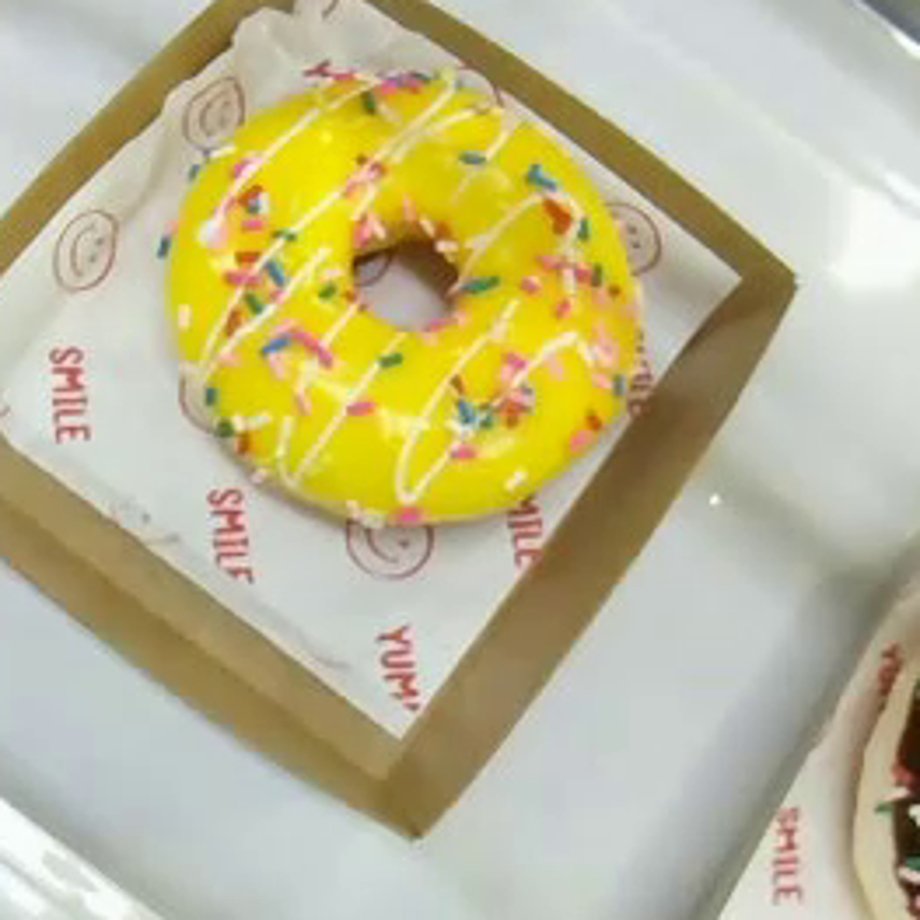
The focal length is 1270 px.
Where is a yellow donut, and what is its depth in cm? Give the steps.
Pixel: (372, 418)
Opposite edges: (247, 122), (548, 477)
Span in the image = √((548 - 247)² + (477 - 122)²) = 465 px
Real span ≈ 9.0 cm
Distance from the camera = focal length · real span / span in the image = 1270 · 9.0 / 465 = 24.6 cm
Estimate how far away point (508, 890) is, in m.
0.244
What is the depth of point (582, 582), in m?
0.236
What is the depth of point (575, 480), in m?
0.255
